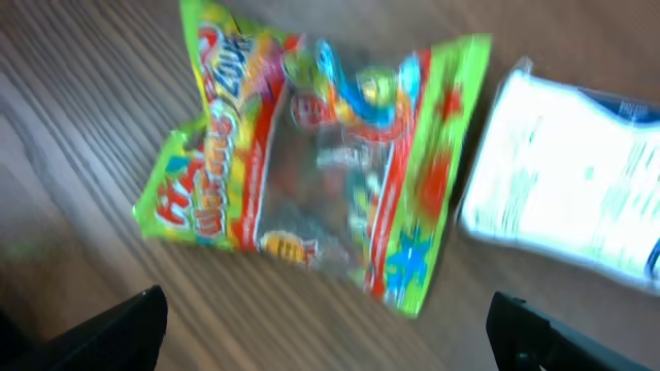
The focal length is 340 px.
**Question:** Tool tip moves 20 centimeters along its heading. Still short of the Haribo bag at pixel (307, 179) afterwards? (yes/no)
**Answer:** No

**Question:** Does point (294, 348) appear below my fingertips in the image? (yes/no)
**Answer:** Yes

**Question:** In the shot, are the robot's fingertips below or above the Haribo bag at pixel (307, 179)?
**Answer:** Below

